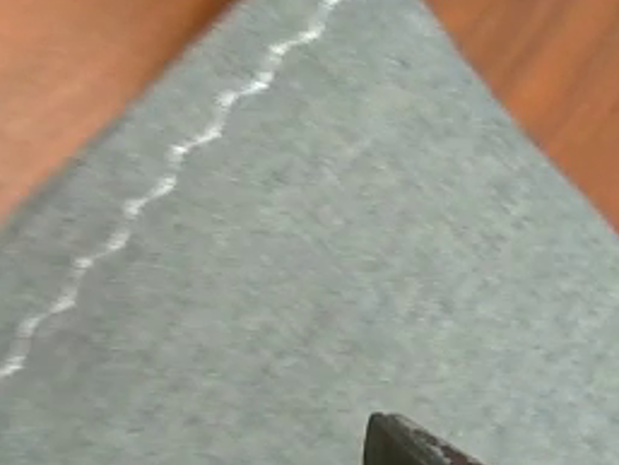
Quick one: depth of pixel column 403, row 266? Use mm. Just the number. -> 316
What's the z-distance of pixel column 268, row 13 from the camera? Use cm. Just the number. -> 29.8
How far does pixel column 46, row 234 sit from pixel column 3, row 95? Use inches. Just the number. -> 1.7
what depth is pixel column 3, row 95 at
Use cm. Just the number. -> 26.4
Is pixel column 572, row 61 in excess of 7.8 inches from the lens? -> yep
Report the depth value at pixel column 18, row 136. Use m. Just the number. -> 0.264
